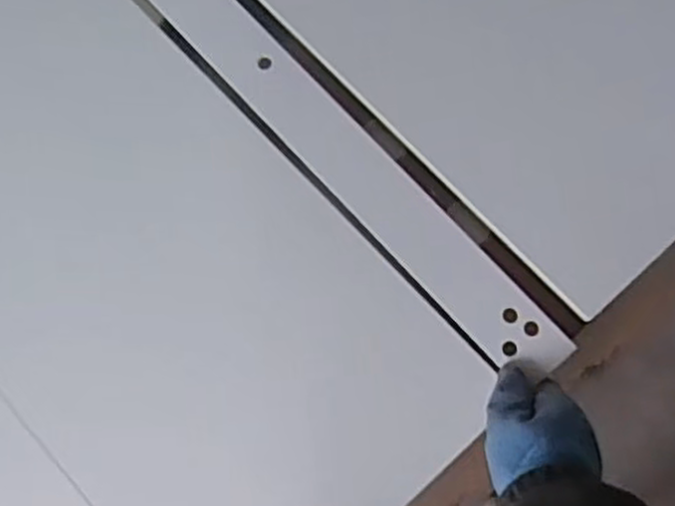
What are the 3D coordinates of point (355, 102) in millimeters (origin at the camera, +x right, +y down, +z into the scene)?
(15, -122, 622)

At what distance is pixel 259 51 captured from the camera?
2.062 feet

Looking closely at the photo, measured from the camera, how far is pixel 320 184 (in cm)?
60.8

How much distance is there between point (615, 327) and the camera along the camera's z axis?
1.224 metres

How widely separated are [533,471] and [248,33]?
15.92 inches

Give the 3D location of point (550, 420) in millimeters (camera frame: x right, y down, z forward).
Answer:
(142, 112, 508)

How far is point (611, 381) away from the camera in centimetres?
122.5

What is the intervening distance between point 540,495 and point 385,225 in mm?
234

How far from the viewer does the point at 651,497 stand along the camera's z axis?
3.966 feet

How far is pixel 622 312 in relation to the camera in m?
1.224

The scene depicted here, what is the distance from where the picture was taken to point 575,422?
1.689ft

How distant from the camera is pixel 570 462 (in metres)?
0.486

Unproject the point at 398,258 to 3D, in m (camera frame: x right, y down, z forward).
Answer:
(0.047, 0.004, 0.590)

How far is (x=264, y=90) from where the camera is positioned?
622 mm

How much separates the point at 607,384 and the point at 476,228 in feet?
2.425
